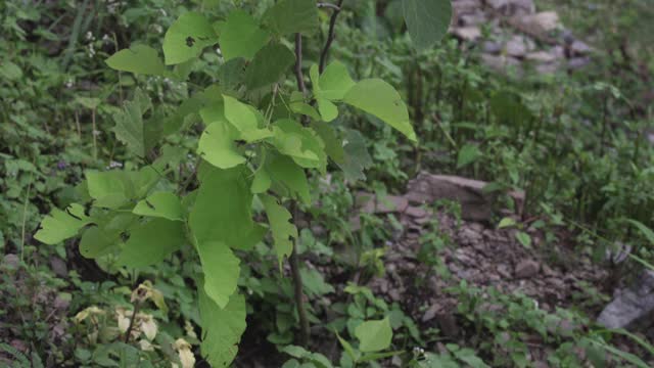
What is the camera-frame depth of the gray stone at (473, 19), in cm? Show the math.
Edges: (458, 20), (485, 17)
Actual size across the line of sight ≈ 18.7 cm
Apparent size = √((485 − 458)² + (20 − 17)²) = 27 px
Focal length ≈ 800 px
Depth = focal length × actual size / apparent size = 800 × 18.7 / 27 = 554.1 cm
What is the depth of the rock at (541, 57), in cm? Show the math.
Edges: (525, 54), (557, 58)
Actual size across the line of sight ≈ 19.7 cm
Apparent size = √((557 − 525)² + (58 − 54)²) = 32 px
Depth = focal length × actual size / apparent size = 800 × 19.7 / 32 = 492.5 cm
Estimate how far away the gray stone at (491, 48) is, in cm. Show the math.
Edges: (482, 46), (501, 49)
Actual size across the line of sight ≈ 11.7 cm
Apparent size = √((501 − 482)² + (49 − 46)²) = 19 px
Depth = focal length × actual size / apparent size = 800 × 11.7 / 19 = 492.6 cm
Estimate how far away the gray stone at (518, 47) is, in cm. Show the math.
Edges: (504, 46), (535, 46)
Actual size across the line of sight ≈ 19.6 cm
Apparent size = 535 − 504 = 31 px
Depth = focal length × actual size / apparent size = 800 × 19.6 / 31 = 505.8 cm
